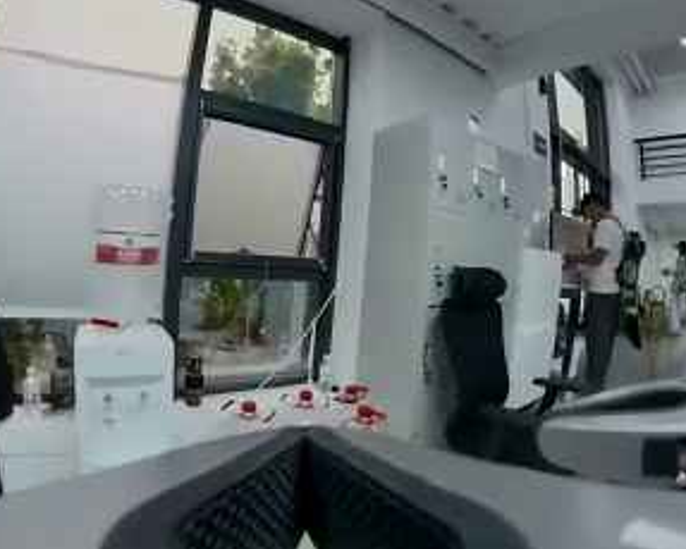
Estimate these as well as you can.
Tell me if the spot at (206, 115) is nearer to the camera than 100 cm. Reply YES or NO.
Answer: NO.
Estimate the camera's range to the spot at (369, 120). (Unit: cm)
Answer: About 195.7 cm.
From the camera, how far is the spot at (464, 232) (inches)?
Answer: About 69.1 in.
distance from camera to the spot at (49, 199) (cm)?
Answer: About 129.6 cm.
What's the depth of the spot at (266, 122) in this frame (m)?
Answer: About 1.846 m.
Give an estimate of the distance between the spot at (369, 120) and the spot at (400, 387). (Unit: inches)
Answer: About 57.0 in.
